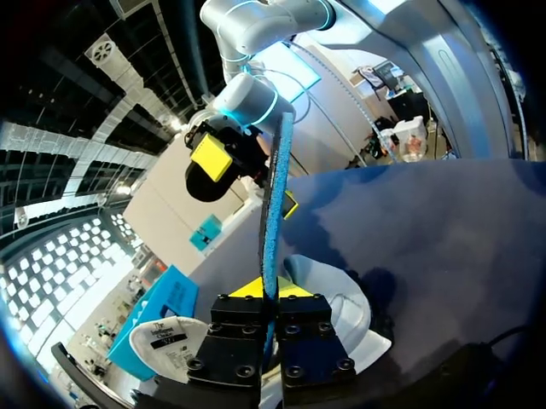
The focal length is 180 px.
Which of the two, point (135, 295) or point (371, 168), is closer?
point (371, 168)

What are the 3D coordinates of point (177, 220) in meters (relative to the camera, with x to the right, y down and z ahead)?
(-1.237, 0.151, 2.130)

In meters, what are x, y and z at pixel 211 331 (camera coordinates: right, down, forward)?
(-0.027, 0.056, 0.065)

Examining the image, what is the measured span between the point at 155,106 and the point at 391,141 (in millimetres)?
5376

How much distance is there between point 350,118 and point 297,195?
7.110ft

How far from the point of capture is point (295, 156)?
2.16 metres

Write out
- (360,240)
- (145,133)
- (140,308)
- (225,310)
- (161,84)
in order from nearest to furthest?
(225,310) → (360,240) → (140,308) → (161,84) → (145,133)

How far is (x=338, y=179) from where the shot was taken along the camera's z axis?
49.0 centimetres

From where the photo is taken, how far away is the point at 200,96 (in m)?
4.60

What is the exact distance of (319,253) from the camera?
30.2 cm

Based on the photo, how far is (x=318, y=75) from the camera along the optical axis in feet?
4.37

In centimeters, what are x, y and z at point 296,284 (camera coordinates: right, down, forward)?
(1.6, 5.0, 11.1)

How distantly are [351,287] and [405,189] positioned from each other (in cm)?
23.1

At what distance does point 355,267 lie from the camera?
0.714ft

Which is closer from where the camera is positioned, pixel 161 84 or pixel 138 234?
pixel 138 234

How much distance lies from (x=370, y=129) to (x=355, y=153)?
0.49 meters

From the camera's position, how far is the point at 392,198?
0.26 metres

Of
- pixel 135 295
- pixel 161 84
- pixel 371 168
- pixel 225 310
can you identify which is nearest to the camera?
pixel 225 310

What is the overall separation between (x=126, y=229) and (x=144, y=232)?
4.19m

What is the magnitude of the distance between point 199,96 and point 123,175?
392.7 centimetres

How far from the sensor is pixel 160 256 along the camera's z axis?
2.23 meters

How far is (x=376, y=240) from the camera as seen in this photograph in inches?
8.81

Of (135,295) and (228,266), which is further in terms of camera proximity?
(135,295)
